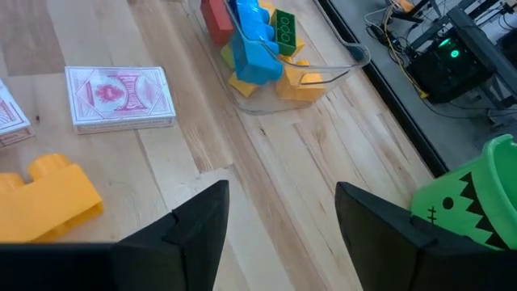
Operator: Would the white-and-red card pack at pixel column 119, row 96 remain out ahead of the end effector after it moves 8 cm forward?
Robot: yep
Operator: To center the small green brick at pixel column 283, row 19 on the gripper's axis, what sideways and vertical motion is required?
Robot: right 2.4 cm and up 9.4 cm
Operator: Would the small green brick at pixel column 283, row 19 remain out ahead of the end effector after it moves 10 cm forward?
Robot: yep
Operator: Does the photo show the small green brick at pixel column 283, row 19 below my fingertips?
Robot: nope
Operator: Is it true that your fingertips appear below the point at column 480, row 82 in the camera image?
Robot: yep
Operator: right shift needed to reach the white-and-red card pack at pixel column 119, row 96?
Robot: nope
